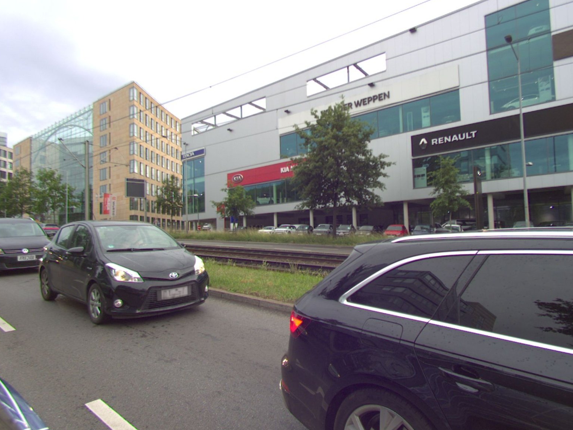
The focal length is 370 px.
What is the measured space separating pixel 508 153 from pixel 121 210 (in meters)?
67.1

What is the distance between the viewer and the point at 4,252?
35.1ft

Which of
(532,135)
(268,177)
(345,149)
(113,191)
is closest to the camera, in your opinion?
(345,149)

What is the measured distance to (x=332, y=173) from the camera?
2730 cm

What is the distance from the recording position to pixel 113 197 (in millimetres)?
70699

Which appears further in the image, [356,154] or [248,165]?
[248,165]

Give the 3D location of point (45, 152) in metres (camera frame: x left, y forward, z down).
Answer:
(17.62, 28.08, -4.42)

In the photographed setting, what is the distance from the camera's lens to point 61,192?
69454 millimetres

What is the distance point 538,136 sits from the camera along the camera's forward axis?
28.8 meters

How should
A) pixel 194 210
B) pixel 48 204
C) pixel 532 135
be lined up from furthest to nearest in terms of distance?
pixel 48 204
pixel 194 210
pixel 532 135

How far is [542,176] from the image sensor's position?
93.7ft

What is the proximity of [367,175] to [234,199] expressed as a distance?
46.5 feet

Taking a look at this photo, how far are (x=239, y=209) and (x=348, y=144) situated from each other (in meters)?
13.8

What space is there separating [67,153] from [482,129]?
33.1 m

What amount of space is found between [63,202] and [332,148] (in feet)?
207

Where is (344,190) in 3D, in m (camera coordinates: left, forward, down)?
(-4.40, 28.03, -1.80)

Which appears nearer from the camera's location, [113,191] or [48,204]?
[48,204]

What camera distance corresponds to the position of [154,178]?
81177 millimetres

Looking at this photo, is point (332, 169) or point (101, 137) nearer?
point (332, 169)

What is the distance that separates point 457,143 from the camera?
32.8 meters

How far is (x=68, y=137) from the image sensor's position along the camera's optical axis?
2525 centimetres

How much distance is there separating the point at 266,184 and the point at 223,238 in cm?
1305

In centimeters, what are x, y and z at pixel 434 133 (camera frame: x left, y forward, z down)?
(-1393, 3426, -746)
